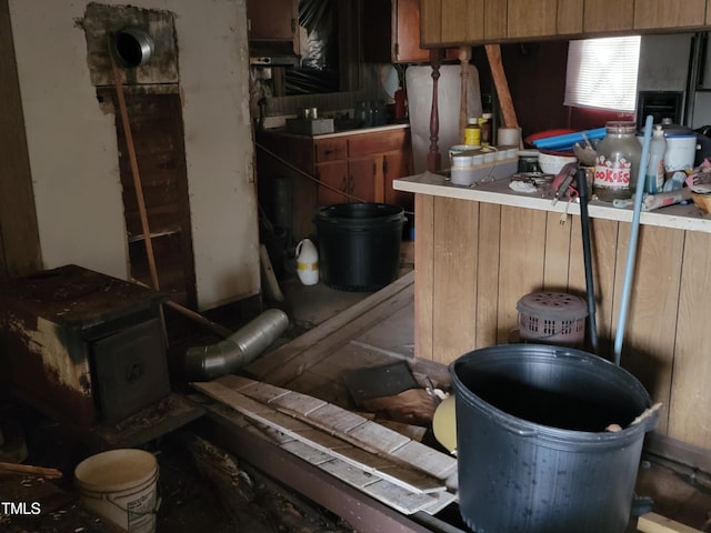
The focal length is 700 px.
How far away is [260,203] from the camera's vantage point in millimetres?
4801

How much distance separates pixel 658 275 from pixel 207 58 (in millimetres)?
2266

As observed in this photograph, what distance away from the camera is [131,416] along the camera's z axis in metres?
2.53

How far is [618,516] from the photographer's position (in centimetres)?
180

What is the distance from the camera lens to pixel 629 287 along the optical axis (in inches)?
90.1

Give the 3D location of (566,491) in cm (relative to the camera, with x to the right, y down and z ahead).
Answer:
(52, 55, 173)

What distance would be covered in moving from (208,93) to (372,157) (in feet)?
6.72

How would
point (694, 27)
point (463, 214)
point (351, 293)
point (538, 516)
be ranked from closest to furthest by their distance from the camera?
point (538, 516) → point (694, 27) → point (463, 214) → point (351, 293)

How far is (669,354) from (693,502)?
0.47m

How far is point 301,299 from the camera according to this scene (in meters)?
4.18

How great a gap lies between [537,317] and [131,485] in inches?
54.3

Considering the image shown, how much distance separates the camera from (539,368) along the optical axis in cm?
208

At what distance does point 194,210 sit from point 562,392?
2071 millimetres

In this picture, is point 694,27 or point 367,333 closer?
point 694,27

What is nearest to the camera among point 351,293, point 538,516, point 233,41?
point 538,516

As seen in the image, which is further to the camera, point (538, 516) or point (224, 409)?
point (224, 409)

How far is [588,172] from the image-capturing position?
97.5 inches

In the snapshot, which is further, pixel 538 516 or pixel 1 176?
pixel 1 176

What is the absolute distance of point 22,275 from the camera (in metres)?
2.97

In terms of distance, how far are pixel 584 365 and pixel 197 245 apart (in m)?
2.11

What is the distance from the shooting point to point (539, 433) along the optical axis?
1.68m

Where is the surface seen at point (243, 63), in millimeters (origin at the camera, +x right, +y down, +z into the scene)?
(-565, -1025, 3547)

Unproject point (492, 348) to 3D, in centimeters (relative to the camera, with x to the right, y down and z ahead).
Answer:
(41, 24, 208)
